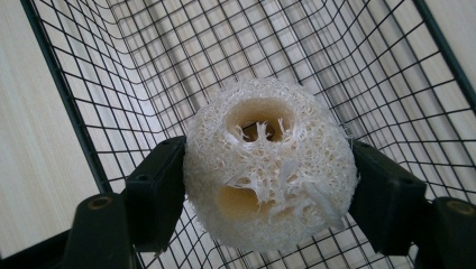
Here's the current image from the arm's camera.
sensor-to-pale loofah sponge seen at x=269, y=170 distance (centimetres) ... 7.0
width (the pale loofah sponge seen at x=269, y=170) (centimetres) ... 5.2
